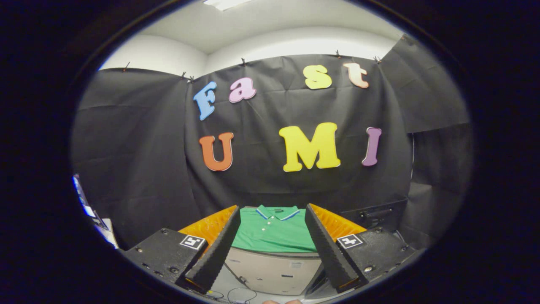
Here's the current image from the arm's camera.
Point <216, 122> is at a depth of 97.2 cm.
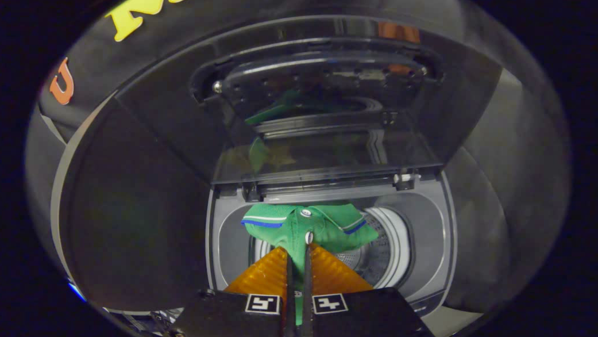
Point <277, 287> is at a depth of 7.6 cm.
